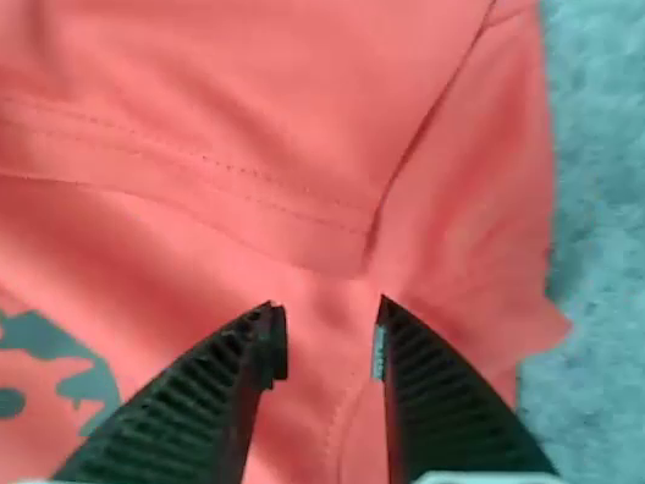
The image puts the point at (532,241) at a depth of 0.136 m.
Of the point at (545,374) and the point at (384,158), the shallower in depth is the point at (384,158).
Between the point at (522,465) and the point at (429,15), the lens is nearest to the point at (522,465).
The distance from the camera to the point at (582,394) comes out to 0.162 m.
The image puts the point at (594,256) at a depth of 0.141 m.
